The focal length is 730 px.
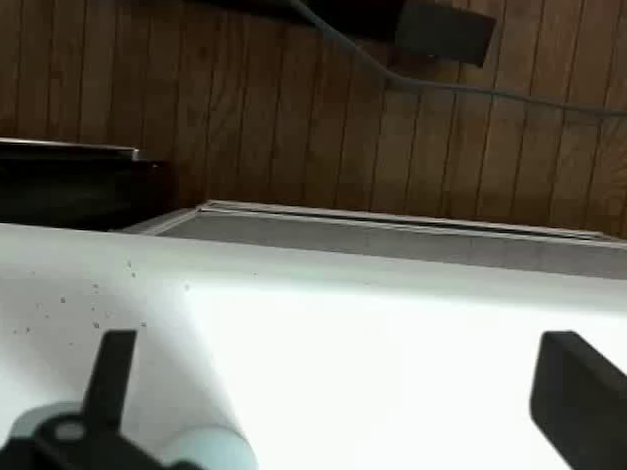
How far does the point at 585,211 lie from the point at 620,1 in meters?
0.33

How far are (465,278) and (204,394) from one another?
5.50 inches

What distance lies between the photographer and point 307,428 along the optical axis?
36.6 centimetres

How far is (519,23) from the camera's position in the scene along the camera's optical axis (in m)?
1.26

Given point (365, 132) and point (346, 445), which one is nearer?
point (346, 445)

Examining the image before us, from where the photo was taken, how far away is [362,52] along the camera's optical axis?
1.25m

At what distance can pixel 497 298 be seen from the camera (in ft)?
1.18

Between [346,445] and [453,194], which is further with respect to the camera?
[453,194]

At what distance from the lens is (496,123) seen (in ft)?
4.13

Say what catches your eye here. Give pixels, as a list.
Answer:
- pale blue cup (218, 459)

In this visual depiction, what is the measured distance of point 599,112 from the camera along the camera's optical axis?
126.0cm

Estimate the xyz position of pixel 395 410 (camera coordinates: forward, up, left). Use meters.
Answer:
(0.364, -0.086, -0.039)

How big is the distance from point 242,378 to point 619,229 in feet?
3.46

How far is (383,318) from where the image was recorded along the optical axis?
0.36m

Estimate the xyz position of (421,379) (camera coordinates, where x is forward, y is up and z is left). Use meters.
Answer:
(0.362, -0.070, -0.051)

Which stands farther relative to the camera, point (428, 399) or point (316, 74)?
point (316, 74)

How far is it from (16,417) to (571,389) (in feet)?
1.00

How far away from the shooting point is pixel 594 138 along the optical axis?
1266 millimetres
